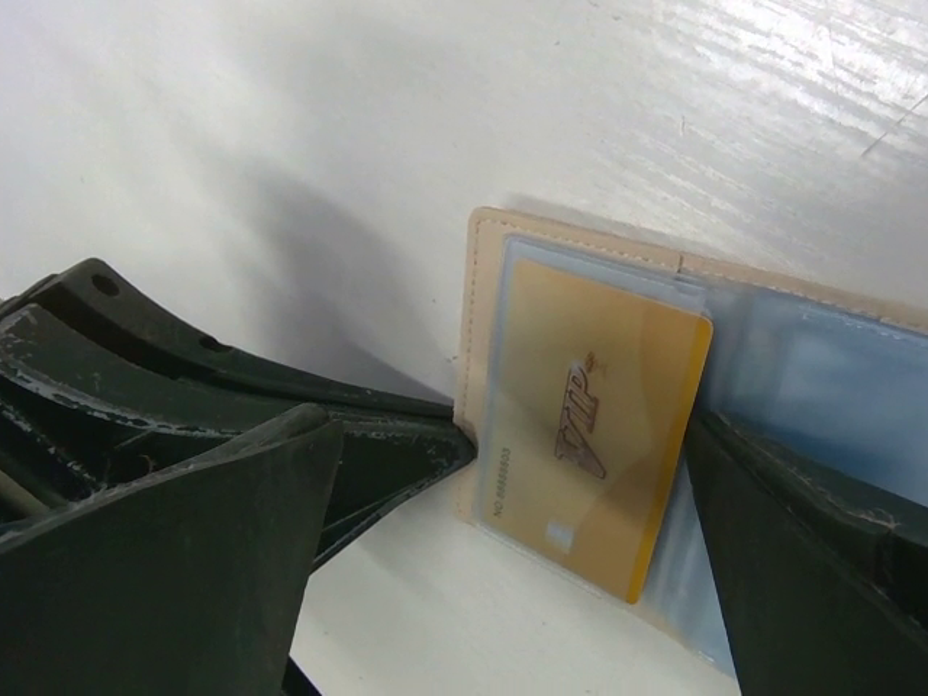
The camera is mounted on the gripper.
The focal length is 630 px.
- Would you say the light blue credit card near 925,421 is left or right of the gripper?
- Right.
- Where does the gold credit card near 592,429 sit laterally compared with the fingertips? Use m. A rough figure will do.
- Right: 0.02 m.
